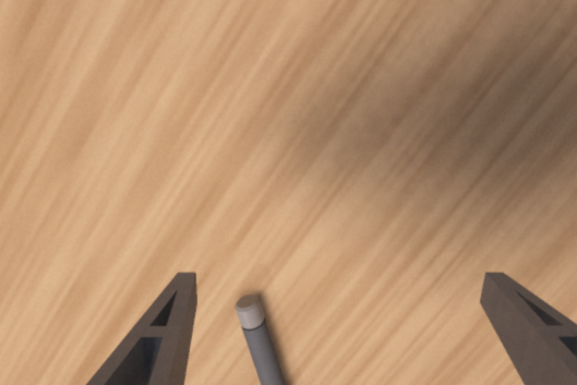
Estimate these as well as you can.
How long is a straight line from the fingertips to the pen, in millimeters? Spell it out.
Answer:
ninety-two millimetres
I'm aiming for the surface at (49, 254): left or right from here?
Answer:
left
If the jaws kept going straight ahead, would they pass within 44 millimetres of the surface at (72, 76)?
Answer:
no
